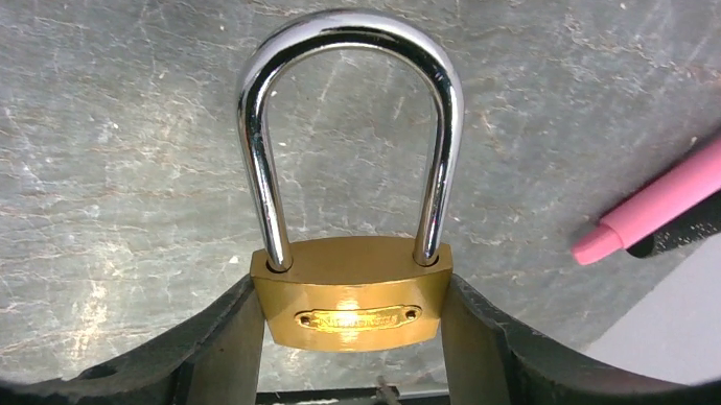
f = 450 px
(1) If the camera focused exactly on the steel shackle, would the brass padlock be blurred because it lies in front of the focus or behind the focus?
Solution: behind the focus
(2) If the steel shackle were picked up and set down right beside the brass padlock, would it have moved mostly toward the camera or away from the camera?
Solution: away from the camera
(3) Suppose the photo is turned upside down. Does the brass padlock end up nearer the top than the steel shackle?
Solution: yes
